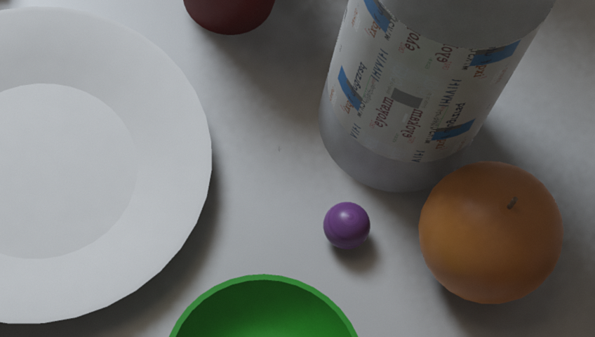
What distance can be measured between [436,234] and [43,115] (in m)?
0.22

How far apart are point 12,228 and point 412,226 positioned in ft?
0.70

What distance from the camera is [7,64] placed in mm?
588

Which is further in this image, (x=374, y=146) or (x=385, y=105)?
(x=374, y=146)

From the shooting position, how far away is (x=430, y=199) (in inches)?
21.42

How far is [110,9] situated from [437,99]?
22.4 cm

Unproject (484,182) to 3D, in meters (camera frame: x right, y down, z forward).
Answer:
(0.093, 0.007, 0.528)

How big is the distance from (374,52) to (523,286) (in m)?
0.14

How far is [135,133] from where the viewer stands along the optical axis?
58.4 centimetres

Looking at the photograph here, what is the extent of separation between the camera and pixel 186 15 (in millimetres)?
625

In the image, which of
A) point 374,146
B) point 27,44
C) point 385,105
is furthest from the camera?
point 27,44

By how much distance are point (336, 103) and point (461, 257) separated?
10.3 centimetres

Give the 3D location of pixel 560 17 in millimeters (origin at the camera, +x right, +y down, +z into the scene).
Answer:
(162, -92, 655)

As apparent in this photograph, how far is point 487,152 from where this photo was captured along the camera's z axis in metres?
0.61

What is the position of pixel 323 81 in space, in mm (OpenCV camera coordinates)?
(15, -51, 617)

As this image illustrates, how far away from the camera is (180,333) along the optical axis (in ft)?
1.71

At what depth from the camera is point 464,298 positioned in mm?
548

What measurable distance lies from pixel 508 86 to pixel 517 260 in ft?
0.48

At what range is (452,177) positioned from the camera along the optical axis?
0.54m

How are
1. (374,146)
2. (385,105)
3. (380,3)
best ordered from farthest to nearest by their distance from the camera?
(374,146) > (385,105) > (380,3)

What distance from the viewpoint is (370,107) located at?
0.52 m

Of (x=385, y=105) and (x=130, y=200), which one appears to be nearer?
(x=385, y=105)
